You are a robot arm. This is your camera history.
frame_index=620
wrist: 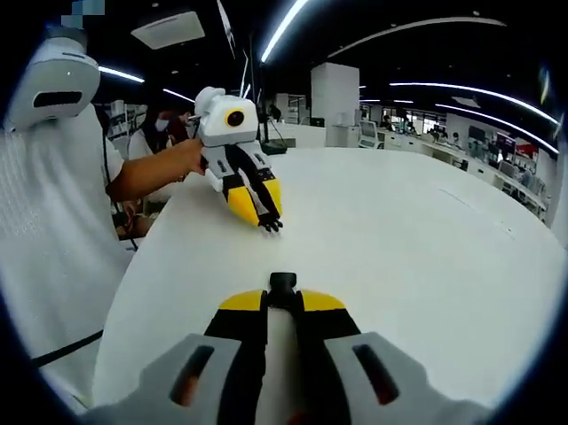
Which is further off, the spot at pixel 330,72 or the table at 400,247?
the spot at pixel 330,72
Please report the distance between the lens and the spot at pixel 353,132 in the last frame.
339.5 cm
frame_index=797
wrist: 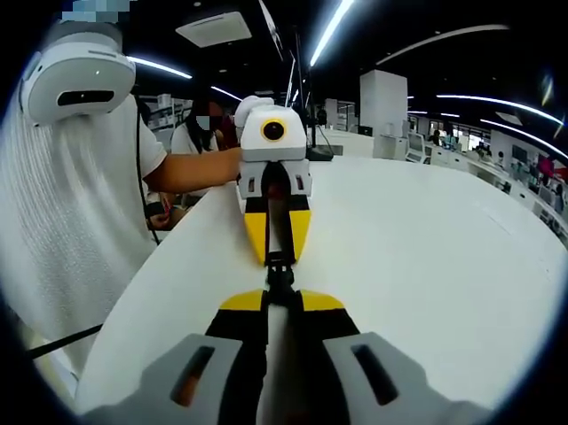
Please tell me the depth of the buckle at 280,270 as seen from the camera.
14.4 cm
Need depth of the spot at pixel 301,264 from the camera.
16.5 cm
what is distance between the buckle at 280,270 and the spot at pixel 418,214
23.7 cm
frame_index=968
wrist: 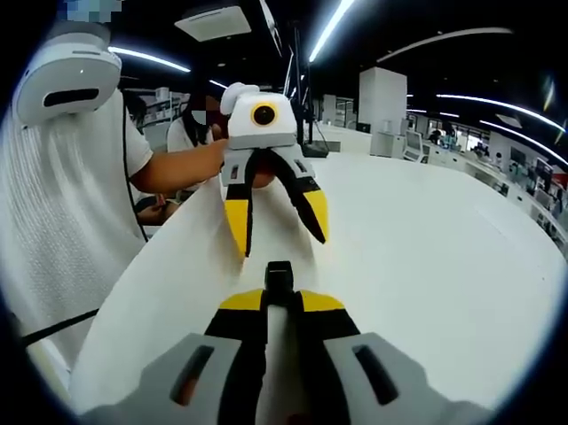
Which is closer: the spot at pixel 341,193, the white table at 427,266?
the white table at 427,266
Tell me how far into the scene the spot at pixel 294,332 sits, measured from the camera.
10.1 cm
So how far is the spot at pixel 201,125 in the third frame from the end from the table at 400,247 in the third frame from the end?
28.4 cm
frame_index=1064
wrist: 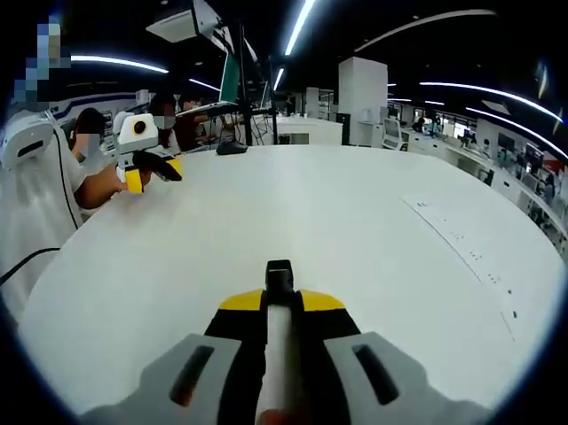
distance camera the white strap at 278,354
8.6 cm
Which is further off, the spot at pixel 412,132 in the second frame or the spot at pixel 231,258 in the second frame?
the spot at pixel 412,132 in the second frame
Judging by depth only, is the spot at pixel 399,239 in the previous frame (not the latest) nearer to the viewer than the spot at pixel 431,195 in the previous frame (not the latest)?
yes
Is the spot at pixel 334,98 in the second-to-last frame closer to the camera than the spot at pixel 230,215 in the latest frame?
no
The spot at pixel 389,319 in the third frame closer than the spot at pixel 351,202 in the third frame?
yes
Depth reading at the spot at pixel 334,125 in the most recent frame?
187.8 cm
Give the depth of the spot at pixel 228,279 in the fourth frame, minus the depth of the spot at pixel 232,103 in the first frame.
-5.6 cm
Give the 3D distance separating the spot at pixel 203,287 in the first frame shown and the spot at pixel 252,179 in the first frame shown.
14.9 cm
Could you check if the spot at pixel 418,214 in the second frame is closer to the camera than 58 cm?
yes
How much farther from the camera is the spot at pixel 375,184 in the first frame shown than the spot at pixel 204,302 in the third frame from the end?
21.5 cm
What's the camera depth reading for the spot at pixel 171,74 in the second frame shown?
318.8 cm
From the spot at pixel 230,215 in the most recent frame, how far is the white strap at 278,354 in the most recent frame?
17.3 cm
